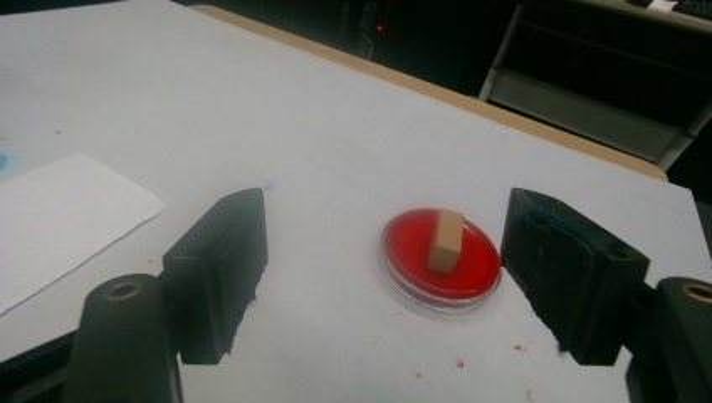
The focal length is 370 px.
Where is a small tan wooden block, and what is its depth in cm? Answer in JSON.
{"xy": [447, 240], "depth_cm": 21.1}
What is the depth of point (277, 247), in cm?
23.7
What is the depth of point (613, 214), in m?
0.329
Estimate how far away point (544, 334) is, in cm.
21.7
